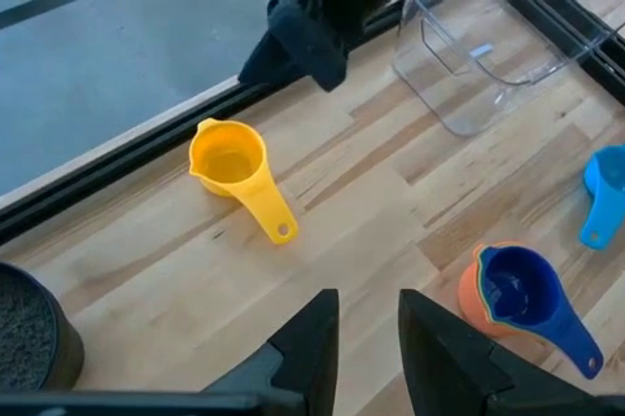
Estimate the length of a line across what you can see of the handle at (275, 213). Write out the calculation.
Real size ≈ 6.4 cm
Edge pixels: (250, 184), (295, 236)
Size in pixels = √((295 - 250)² + (236 - 184)²) = 69 px
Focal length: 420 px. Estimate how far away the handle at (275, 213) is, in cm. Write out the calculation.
Depth = focal length × real size / size in pixels = 420 × 6.4 / 69 = 39.0 cm
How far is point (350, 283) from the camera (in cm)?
41.8
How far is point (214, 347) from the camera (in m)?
0.376
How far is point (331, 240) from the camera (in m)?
0.431
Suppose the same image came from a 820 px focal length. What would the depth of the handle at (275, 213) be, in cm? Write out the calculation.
Depth = focal length × real size / size in pixels = 820 × 6.4 / 69 = 76.1 cm
